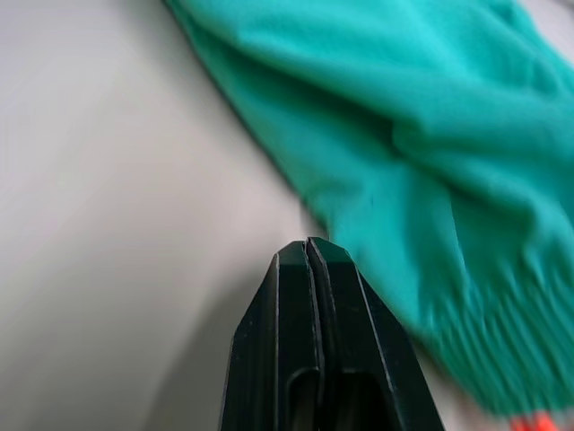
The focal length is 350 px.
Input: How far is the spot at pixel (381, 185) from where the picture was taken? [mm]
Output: 126 millimetres
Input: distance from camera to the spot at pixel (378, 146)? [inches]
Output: 5.0 inches
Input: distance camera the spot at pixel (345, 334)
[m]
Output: 0.061 metres
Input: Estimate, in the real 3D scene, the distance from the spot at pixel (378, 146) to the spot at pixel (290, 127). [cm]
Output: 3.3 centimetres
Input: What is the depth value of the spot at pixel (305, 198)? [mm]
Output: 124 millimetres
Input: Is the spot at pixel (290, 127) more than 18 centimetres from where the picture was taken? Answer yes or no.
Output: no
